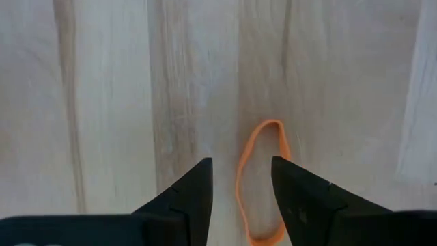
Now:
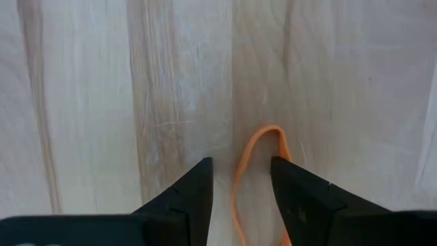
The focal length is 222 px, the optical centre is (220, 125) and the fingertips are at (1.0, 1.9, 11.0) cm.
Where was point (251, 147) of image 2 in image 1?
[254, 138]
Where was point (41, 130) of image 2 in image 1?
[71, 125]
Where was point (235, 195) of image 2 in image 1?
[239, 186]
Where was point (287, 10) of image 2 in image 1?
[285, 20]
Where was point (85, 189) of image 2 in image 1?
[107, 179]
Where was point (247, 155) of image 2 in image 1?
[249, 146]
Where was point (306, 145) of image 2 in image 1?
[301, 138]
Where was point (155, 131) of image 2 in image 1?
[170, 124]
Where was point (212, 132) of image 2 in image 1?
[220, 125]
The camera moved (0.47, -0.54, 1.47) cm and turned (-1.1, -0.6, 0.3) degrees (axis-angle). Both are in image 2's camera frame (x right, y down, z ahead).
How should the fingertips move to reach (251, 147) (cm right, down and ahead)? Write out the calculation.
Match in image 1: (254, 138)
Lens distortion: small
Corrected for the turn = (254, 138) rotated by (1.1, 0.6, -0.3) degrees = (256, 134)
Disparity in y = 134 - 147 = -13 px
Pixels from centre = 134 - 125 = 9 px
Depth = (focal length × move down - pixels from centre × move ahead) / disparity = (222 × (-0.54) - 9 × 1.47) / (-13) = (-119.88 - 13.23) / (-13) = -133.11 / (-13) = 10.2 cm
Right of the camera = (x - centre x) × depth / focal length = (251 - 220) × 10.2 / 222 = 1.4 cm
Down from the camera = (y - centre y) × depth / focal length = (147 - 125) × 10.2 / 222 = 1.0 cm
Offset = (right, down, depth) - fingertips = (1.4, 1.0, 10.2) - (1.0, 1.9, 11.0) = (0.4, -0.9, -0.8) cm
Would the fingertips close on that exact spot? maybe
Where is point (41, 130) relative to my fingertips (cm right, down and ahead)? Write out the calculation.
Match in image 1: (71, 125)
Lens distortion: small
Corrected for the turn = (71, 125) rotated by (1.1, 0.6, -0.3) degrees = (74, 122)
Disparity in x = 74 - 41 = 33 px
Pixels from centre = 74 - 220 = -146 px
Depth = (focal length × move right - pixels from centre × move ahead) / disparity = (222 × 0.47 - (-146) × 1.47) / 33 = (104.34 - (-214.62)) / 33 = 318.96 / 33 = 9.7 cm
Right of the camera = (x - centre x) × depth / focal length = (41 - 220) × 9.7 / 222 = -7.8 cm
Down from the camera = (y - centre y) × depth / focal length = (130 - 125) × 9.7 / 222 = 0.2 cm
Offset = (right, down, depth) - fingertips = (-7.8, 0.2, 9.7) - (1.0, 1.9, 11.0) = (-8.8, -1.7, -1.3) cm
Would the fingertips close on that exact spot? no
